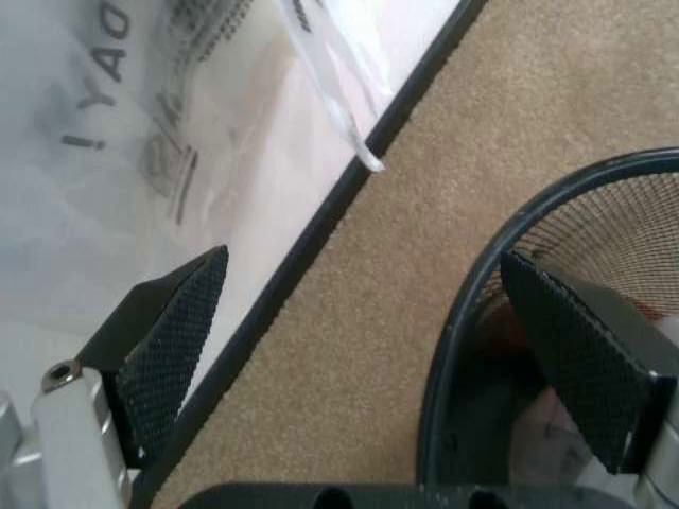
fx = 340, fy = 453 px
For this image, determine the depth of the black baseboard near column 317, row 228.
17.5 inches

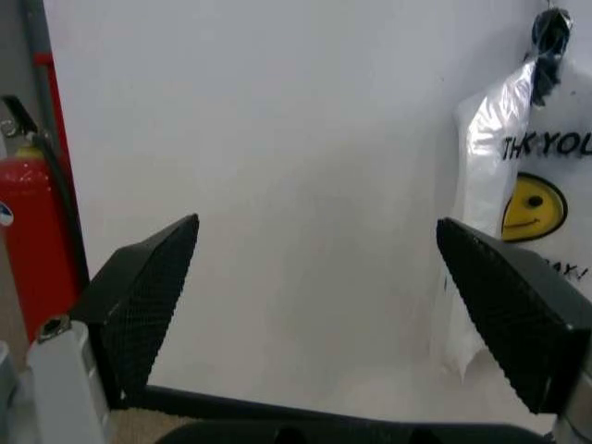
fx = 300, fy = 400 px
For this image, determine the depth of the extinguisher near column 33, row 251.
24.1 inches

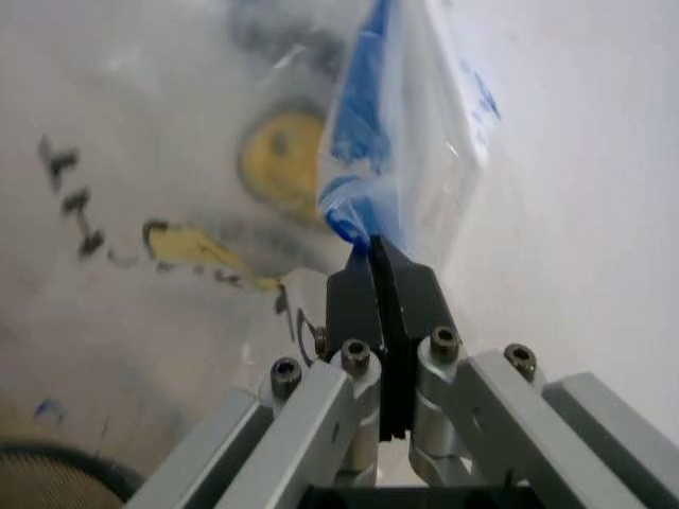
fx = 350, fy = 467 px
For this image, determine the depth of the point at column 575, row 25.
10.0 inches

